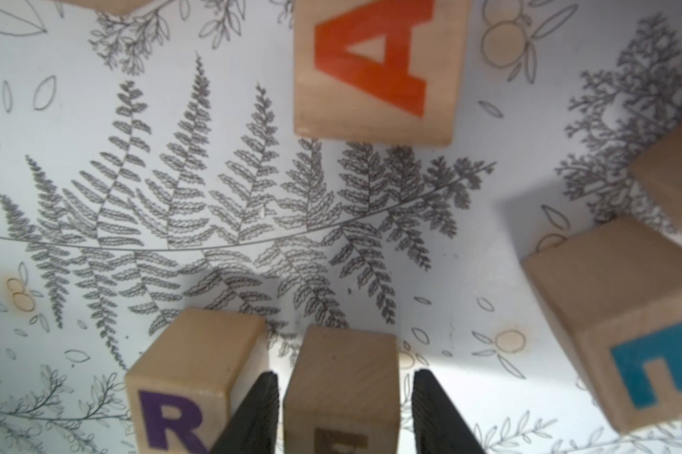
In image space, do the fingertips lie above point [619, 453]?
yes
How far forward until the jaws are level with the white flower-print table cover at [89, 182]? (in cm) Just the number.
3.4
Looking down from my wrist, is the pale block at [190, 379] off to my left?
yes
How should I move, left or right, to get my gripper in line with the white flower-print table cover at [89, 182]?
left
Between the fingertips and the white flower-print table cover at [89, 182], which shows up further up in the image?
the white flower-print table cover at [89, 182]
